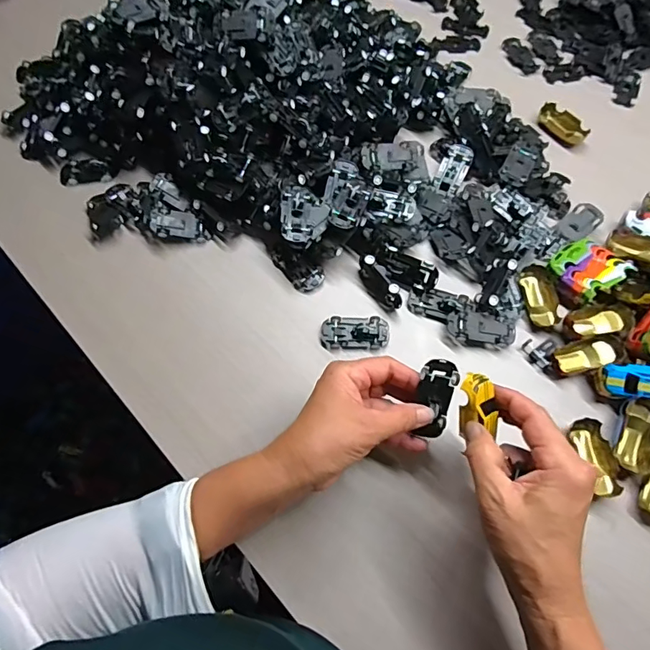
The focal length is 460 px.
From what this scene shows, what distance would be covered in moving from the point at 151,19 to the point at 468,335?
0.47m

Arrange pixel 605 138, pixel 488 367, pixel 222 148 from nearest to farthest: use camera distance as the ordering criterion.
pixel 488 367
pixel 222 148
pixel 605 138

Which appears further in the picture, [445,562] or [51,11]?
[51,11]

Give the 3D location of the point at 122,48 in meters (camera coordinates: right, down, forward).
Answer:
(-0.210, -0.287, 0.478)

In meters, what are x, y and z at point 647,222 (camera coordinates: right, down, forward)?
(0.340, -0.108, 0.485)

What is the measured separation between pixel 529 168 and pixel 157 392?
1.508 ft

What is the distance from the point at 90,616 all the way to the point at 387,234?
0.40 meters

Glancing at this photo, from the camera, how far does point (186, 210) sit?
509 millimetres

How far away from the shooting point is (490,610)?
1.167 feet

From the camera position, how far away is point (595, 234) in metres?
0.50

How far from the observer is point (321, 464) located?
1.042 feet

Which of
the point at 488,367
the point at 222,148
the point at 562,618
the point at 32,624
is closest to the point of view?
the point at 562,618

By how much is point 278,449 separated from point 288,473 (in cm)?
1.9

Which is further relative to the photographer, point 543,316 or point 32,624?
point 543,316

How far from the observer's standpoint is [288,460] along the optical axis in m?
0.32

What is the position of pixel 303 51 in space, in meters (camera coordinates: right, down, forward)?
(-0.025, -0.311, 0.525)

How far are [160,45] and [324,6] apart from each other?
0.25 m

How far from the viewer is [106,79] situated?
1.604ft

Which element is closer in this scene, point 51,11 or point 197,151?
point 197,151

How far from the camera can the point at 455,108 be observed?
566 mm

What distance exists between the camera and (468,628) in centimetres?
35.4

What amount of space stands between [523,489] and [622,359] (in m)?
0.22

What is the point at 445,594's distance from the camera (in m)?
0.37
